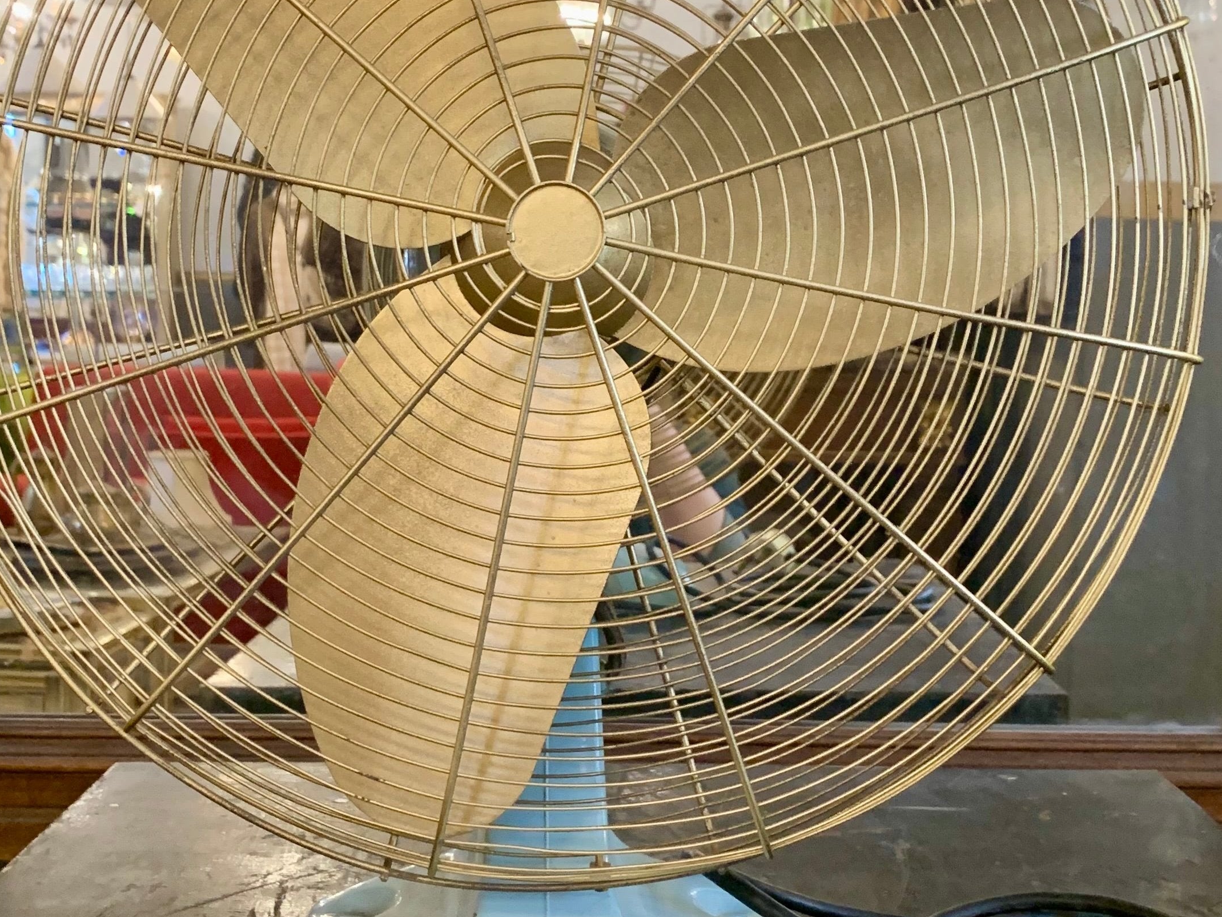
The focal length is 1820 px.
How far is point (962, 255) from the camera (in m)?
0.607
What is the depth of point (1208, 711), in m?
1.006
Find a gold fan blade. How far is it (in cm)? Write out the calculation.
Pixel: (444, 558)
Endpoints: (403, 833), (496, 330)
Size in pixels = √((496 - 403)² + (833 - 330)²) = 512 px
True size ≈ 16.1 cm
Depth = focal length · true size / size in pixels = 1820 · 16.1 / 512 = 57.2 cm
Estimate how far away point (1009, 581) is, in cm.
104.1
